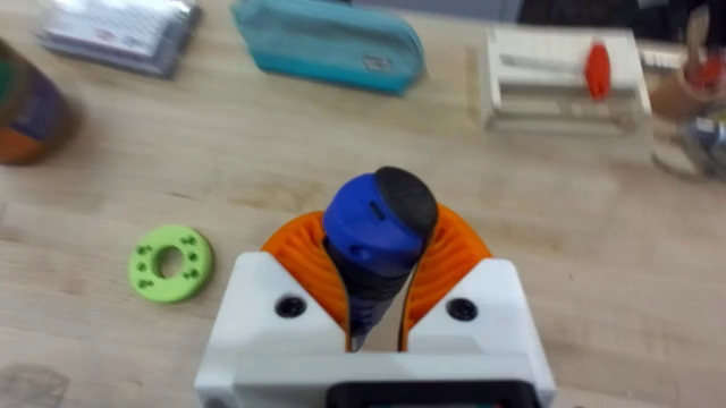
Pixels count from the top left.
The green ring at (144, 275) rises 2 centimeters from the tabletop.
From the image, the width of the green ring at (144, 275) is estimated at 9 centimeters.
